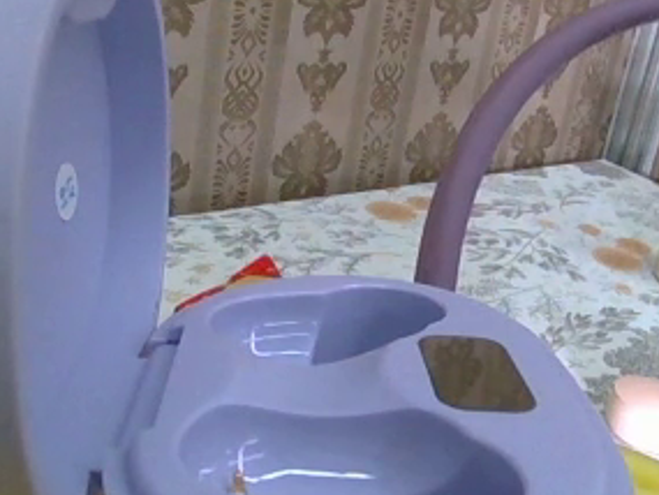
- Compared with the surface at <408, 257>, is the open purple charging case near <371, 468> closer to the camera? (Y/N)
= Y
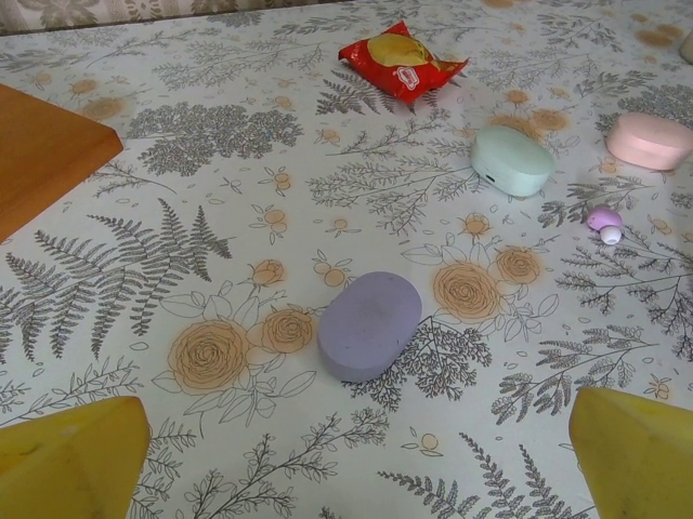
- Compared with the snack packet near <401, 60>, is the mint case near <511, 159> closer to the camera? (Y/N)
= Y
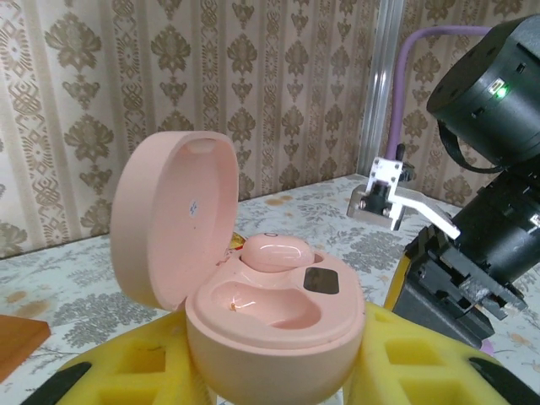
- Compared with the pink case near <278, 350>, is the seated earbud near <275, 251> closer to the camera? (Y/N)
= N
